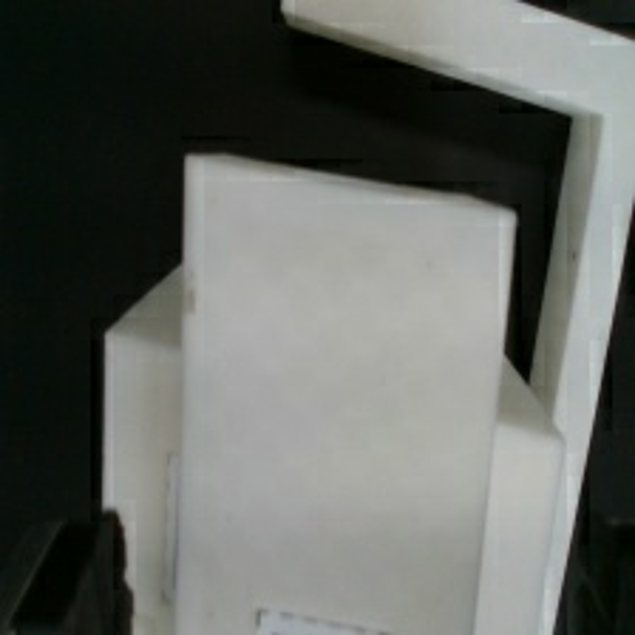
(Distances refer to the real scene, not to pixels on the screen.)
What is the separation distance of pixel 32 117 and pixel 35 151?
1.0 centimetres

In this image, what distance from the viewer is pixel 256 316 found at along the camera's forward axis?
0.271 ft

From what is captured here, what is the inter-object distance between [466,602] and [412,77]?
0.181 m

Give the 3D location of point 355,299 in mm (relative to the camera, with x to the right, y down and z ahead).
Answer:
(6, -1, 81)

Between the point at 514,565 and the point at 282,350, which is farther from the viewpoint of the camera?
the point at 514,565

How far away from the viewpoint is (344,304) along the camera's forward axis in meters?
0.082

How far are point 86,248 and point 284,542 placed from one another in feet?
0.697

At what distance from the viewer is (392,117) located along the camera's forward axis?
23.9 centimetres

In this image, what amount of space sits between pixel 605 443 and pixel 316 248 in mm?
242

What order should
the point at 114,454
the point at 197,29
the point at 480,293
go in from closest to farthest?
1. the point at 480,293
2. the point at 114,454
3. the point at 197,29

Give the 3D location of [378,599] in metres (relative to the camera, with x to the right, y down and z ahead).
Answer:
(0.011, 0.032, 0.088)

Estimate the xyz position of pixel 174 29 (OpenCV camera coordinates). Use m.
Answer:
(-0.078, -0.084, 0.238)

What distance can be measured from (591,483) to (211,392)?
0.250 m

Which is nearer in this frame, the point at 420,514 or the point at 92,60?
the point at 420,514

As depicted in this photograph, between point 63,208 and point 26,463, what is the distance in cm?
9.2

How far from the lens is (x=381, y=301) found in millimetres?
81

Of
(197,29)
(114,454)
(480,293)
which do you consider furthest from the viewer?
(197,29)

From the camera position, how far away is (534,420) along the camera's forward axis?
0.398 feet

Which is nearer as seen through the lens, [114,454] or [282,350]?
[282,350]

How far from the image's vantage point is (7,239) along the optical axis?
0.832 feet

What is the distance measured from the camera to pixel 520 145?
239 mm

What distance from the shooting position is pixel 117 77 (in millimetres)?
241

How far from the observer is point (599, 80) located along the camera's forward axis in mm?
208
